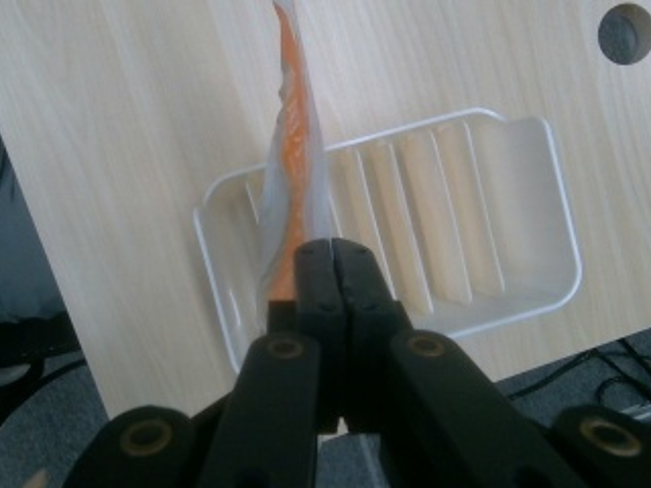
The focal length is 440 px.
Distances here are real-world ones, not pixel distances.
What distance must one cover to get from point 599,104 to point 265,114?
0.282m

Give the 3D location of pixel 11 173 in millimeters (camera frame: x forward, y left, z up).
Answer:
(402, 306, 68)

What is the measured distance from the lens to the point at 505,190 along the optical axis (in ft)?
1.130

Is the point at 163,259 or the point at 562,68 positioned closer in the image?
the point at 163,259

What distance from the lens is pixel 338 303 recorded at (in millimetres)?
86

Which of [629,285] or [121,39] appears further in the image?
[629,285]

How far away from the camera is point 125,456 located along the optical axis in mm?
51

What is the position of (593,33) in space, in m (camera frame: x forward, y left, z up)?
(0.385, -0.221, 0.175)

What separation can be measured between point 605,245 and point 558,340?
92 mm

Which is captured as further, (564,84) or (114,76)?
(564,84)

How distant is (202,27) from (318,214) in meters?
0.273

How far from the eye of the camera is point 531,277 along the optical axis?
336 millimetres

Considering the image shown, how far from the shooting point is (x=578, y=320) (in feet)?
1.332

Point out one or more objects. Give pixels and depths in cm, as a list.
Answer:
- tray (558, 194): 29.7 cm

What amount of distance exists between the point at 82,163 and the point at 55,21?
0.364 feet

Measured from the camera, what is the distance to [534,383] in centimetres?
107.2

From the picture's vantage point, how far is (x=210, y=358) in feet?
1.171

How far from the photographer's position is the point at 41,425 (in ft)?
2.994
